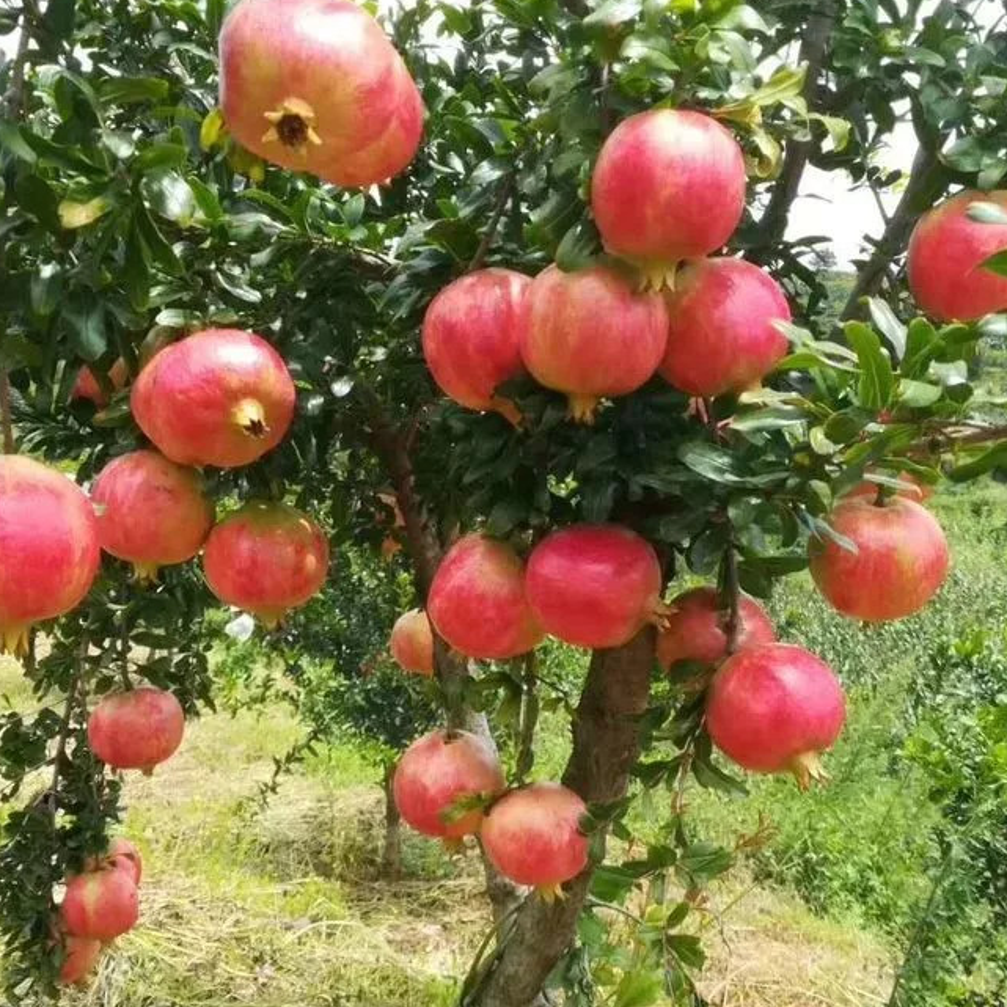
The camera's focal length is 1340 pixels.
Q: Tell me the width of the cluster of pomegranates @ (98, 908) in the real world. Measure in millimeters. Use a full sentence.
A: To grasp the cluster of pomegranates @ (98, 908), the gripper must open about 73 millimeters.
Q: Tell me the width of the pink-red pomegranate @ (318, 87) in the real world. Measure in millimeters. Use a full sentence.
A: To grasp the pink-red pomegranate @ (318, 87), the gripper must open about 93 millimeters.
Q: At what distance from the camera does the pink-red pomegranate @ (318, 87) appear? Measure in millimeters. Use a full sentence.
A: The camera is separated from the pink-red pomegranate @ (318, 87) by 697 millimeters.
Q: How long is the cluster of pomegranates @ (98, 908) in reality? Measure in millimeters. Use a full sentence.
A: The true length of the cluster of pomegranates @ (98, 908), not its pixel size, is 155 millimeters.
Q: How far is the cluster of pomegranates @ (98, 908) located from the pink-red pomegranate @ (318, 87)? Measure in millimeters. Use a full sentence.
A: In the real scene, the cluster of pomegranates @ (98, 908) and the pink-red pomegranate @ (318, 87) are separated by 894 millimeters, point to point.
